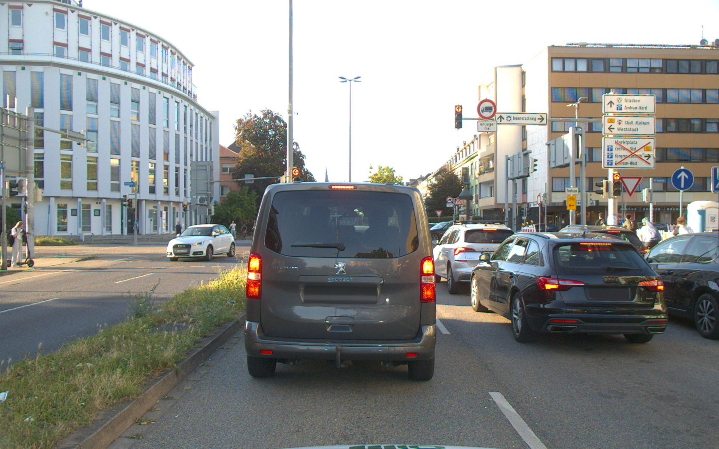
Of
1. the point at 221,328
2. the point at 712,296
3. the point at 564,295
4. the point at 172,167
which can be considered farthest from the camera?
the point at 172,167

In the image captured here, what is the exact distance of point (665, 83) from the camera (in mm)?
60468

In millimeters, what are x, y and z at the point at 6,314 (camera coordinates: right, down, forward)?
(-6274, 1557, 10561)

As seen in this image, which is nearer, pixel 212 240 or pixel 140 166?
pixel 212 240

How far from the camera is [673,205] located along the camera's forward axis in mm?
61390

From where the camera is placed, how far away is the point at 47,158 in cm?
5619

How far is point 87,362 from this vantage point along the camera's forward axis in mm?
5705

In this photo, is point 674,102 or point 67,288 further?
point 674,102

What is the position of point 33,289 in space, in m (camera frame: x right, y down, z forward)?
(-8.16, 1.61, 14.88)

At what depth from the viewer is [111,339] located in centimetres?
686

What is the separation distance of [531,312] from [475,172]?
227 feet

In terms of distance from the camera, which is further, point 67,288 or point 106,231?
point 106,231

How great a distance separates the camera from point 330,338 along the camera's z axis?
541 cm

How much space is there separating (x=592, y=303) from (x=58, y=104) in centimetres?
5973

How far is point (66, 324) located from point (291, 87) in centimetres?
1368

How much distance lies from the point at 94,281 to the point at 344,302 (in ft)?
43.3

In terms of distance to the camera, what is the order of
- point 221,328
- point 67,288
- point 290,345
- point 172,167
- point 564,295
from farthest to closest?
point 172,167 → point 67,288 → point 221,328 → point 564,295 → point 290,345

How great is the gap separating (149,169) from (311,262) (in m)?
63.6

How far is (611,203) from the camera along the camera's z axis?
197ft

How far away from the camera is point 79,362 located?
588 centimetres

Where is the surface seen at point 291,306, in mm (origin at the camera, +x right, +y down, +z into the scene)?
(-671, 740, 5474)

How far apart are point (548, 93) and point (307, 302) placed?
5860 cm

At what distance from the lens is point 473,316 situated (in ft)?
33.7
